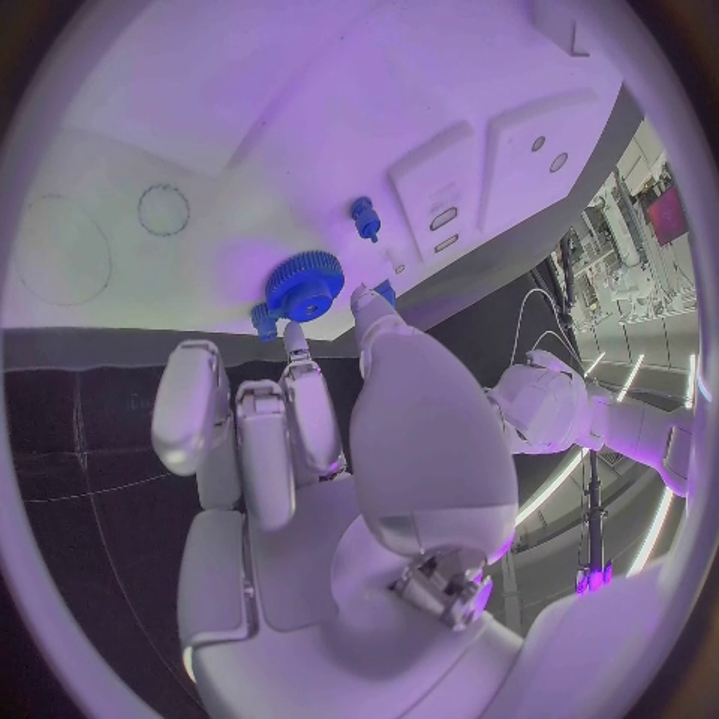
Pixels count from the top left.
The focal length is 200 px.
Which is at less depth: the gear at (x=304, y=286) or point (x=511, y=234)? The gear at (x=304, y=286).
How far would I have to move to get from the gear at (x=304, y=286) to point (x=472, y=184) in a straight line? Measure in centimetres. 13 centimetres.
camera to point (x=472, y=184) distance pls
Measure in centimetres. 10 centimetres.
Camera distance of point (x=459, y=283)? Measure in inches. 13 inches.
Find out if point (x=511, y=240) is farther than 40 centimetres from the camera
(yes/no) No.
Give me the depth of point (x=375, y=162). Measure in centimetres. 8 centimetres.
